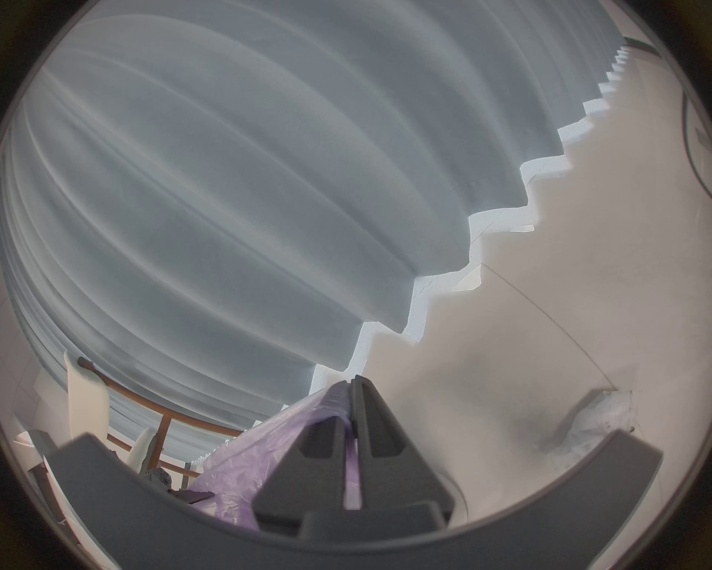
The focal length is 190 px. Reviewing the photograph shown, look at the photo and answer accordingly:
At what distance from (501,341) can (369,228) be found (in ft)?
0.962

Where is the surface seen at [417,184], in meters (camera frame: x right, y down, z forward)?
(0.090, -0.145, 0.249)

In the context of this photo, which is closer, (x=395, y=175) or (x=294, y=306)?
(x=395, y=175)

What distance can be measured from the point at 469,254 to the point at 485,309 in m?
0.128

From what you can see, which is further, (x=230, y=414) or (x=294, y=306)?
(x=230, y=414)

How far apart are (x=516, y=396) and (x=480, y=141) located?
1.276 ft

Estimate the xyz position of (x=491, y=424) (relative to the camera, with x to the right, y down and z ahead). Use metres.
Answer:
(0.191, 0.193, 0.194)

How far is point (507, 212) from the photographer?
324 millimetres

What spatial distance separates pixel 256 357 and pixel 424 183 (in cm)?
54.9

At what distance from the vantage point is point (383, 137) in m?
0.212

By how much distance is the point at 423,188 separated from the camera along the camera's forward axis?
0.844 feet

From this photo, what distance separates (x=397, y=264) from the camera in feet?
1.288

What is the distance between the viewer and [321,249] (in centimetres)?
29.2

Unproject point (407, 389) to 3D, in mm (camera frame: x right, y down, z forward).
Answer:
(100, 196, 329)

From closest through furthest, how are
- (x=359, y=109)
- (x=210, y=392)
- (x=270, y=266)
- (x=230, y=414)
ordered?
(x=359, y=109)
(x=270, y=266)
(x=210, y=392)
(x=230, y=414)

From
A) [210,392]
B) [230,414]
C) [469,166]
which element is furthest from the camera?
[230,414]

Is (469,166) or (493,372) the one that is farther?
(469,166)

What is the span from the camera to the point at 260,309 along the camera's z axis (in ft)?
1.200

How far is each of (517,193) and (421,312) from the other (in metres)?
0.308

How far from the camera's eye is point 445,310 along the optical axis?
0.353 meters

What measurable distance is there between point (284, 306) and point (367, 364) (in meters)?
0.233

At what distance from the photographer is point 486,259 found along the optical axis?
0.327 meters

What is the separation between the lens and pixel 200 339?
387 mm
